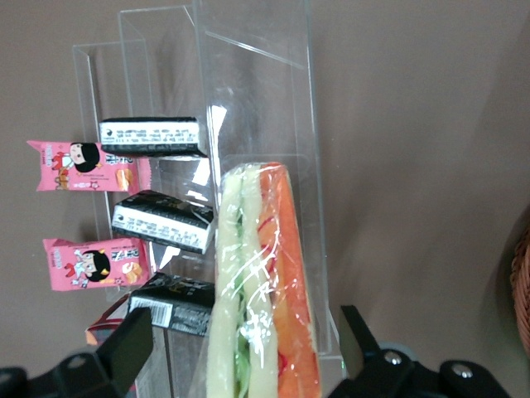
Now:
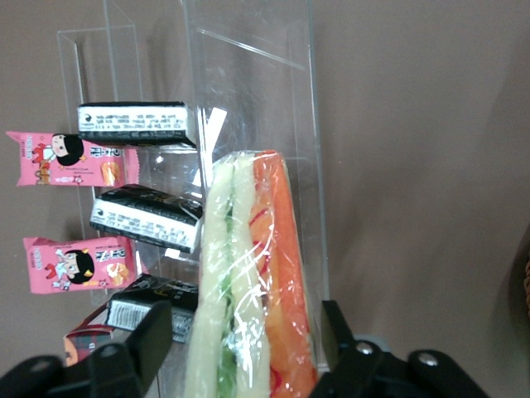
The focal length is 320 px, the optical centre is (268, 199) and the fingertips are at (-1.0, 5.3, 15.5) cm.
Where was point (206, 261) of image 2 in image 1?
[221, 262]
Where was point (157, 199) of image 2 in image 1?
[171, 205]
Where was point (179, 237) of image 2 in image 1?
[192, 239]
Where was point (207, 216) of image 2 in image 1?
[220, 223]
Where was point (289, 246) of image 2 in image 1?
[292, 249]
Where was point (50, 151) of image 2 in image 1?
[68, 159]
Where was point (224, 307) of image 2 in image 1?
[238, 302]
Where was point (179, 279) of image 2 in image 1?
[189, 276]
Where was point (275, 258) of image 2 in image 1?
[280, 260]
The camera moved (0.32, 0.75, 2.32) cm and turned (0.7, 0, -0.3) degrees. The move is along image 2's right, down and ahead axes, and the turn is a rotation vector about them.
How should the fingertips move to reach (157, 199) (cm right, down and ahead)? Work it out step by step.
Match in image 1: (171, 205)
Lens distortion: small
With the camera's turn undone = (171, 205) rotated by (-0.7, 0, 0.3) degrees = (171, 208)
Disparity in x = 171 - 157 = 14 px
Pixels from centre = 171 - 268 = -97 px
Depth = (focal length × move right - pixels from centre × move ahead) / disparity = (320 × 0.32 - (-97) × 2.32) / 14 = (102.4 - (-225.04)) / 14 = 327.44 / 14 = 23.4 cm
Right of the camera = (x - centre x) × depth / focal length = (157 - 268) × 23.4 / 320 = -8.1 cm
Down from the camera = (y - centre y) × depth / focal length = (199 - 199) × 23.4 / 320 = 0.0 cm
From the fingertips = (right, down, depth) - fingertips = (-8.1, 0.0, 23.4) - (-1.0, 5.3, 15.5) = (-7.1, -5.3, 7.9) cm
Would closing now pinch that exact spot? no
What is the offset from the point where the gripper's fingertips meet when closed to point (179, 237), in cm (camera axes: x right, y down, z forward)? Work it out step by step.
Match in image 1: (192, 239)
Lens distortion: small
With the camera's turn undone = (192, 239) rotated by (-0.7, 0, 0.3) degrees = (192, 243)
Disparity in x = 192 - 179 = 13 px
Pixels from centre = 192 - 268 = -76 px
Depth = (focal length × move right - pixels from centre × move ahead) / disparity = (320 × 0.32 - (-76) × 2.32) / 13 = (102.4 - (-176.32)) / 13 = 278.72 / 13 = 21.4 cm
Right of the camera = (x - centre x) × depth / focal length = (179 - 268) × 21.4 / 320 = -6.0 cm
Down from the camera = (y - centre y) × depth / focal length = (237 - 199) × 21.4 / 320 = 2.5 cm
From the fingertips = (right, down, depth) - fingertips = (-6.0, 2.5, 21.4) - (-1.0, 5.3, 15.5) = (-5.0, -2.8, 5.9) cm
Would closing now pinch that exact spot? no
